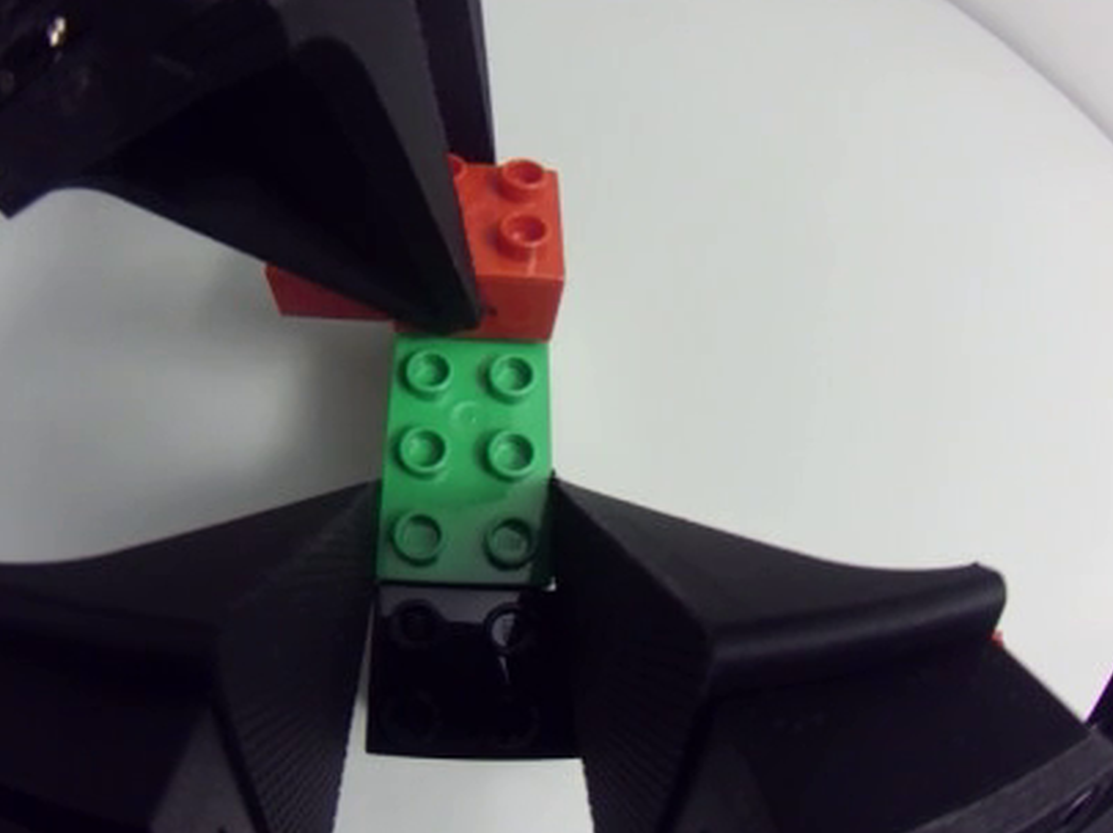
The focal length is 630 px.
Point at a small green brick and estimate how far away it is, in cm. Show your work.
Position in the image: (471, 389)
Opposite edges: (385, 457), (550, 465)
Apparent size = sqrt((550 - 385)**2 + (465 - 457)**2) = 165 px
Actual size ~ 3.2 cm
Distance from the camera = focal length * actual size / apparent size = 630 * 3.2 / 165 = 12.2 cm
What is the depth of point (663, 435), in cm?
18.0
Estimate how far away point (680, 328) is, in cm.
19.9
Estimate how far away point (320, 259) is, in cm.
8.6
